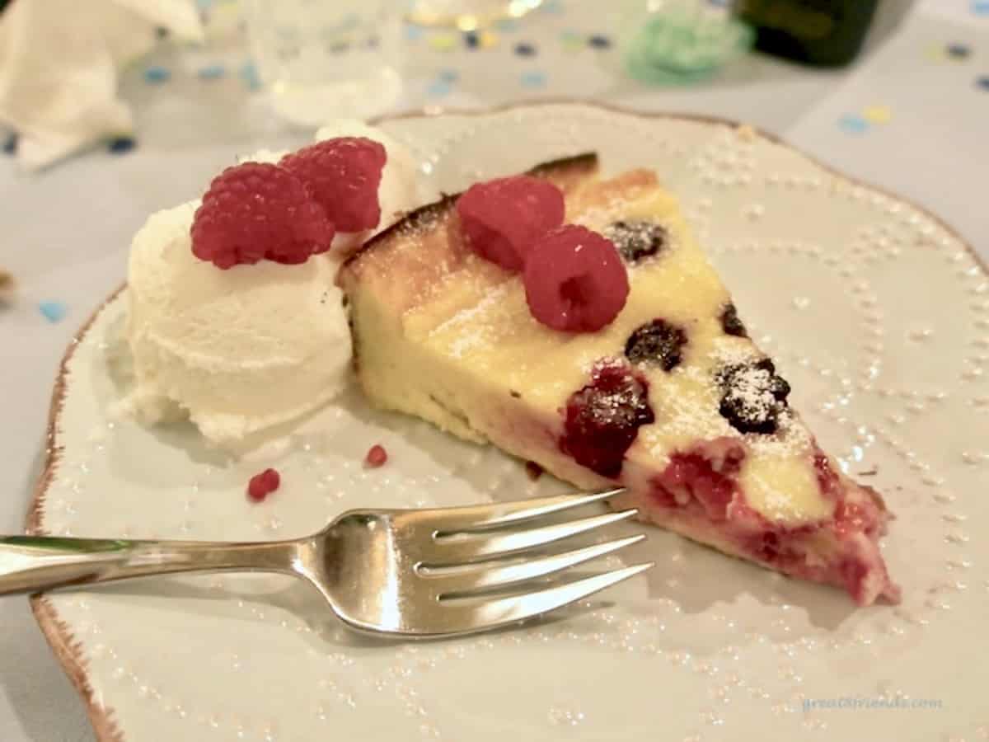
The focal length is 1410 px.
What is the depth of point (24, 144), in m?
0.380
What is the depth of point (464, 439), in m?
0.302
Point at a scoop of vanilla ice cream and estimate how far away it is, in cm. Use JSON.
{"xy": [231, 335], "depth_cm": 28.8}
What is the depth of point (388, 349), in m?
0.303
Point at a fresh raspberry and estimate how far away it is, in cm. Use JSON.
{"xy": [258, 218], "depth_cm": 27.7}
